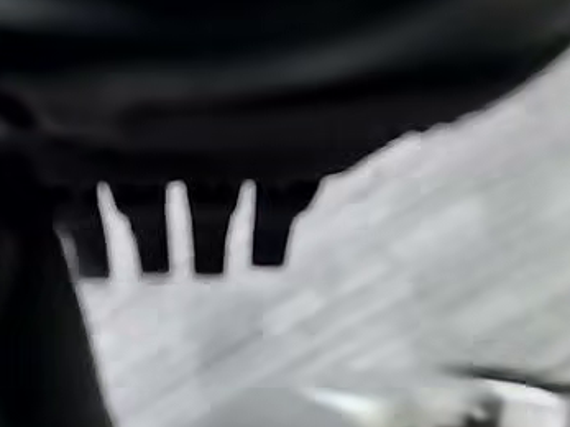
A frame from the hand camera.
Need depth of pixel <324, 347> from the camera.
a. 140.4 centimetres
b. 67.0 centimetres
b
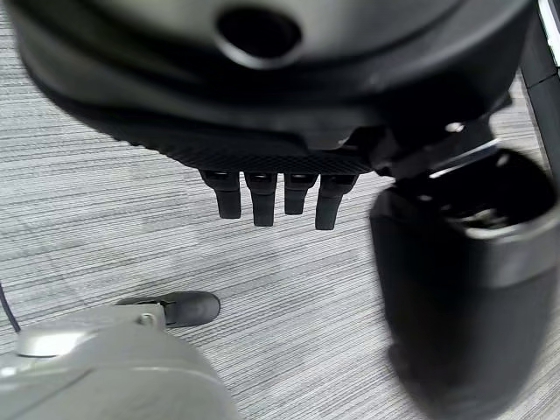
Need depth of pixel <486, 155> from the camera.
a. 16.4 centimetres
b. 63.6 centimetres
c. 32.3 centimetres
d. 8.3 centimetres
d
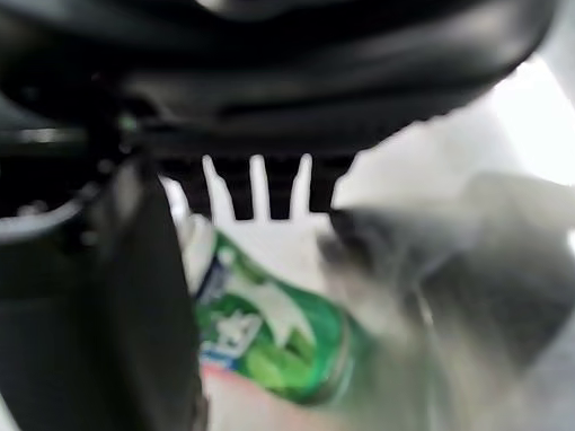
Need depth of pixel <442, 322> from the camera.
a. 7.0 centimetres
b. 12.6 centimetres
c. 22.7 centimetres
b
